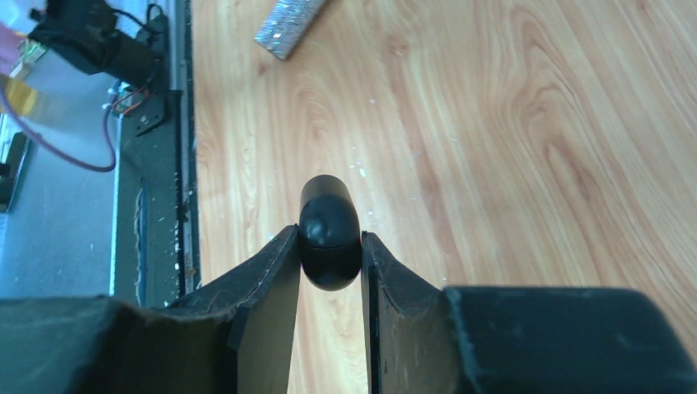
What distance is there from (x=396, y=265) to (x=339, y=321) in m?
0.22

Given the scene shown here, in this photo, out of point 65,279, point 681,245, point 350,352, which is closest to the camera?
point 681,245

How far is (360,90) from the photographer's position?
0.34 metres

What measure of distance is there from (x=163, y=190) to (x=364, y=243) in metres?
0.41

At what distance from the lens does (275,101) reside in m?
0.40

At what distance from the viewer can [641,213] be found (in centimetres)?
21.8

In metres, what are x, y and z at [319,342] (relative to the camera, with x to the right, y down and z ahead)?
(-0.022, 0.127, 0.302)

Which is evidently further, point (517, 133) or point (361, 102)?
point (361, 102)

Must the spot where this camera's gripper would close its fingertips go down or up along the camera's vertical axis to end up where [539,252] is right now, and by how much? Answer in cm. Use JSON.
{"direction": "down", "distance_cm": 2.1}

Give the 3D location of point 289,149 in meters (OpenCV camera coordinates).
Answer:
(-0.058, -0.047, 0.368)

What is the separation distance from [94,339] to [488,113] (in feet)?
0.96

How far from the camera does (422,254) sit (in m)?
0.28

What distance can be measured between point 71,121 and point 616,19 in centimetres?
78.4

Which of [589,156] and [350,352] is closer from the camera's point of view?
[589,156]

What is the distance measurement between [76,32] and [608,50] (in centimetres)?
53.1

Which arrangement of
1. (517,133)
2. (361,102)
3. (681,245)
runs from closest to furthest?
(681,245) → (517,133) → (361,102)

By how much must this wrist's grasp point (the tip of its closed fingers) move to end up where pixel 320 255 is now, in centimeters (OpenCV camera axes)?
(-0.3, 0.4, -2.2)

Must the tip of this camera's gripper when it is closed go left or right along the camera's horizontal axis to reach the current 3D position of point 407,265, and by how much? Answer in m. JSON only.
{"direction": "right", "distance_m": 0.056}

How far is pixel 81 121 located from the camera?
23.89 inches

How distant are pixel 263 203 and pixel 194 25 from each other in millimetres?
325

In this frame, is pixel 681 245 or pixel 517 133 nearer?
pixel 681 245

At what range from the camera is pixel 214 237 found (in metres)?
0.39

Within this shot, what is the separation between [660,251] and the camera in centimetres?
21.0

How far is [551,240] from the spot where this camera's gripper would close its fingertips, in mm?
172

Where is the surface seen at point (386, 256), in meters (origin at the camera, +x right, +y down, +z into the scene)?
(0.013, 0.019, 0.109)

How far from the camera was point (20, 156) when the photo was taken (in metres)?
0.68

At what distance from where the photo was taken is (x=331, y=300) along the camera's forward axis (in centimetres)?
30.6
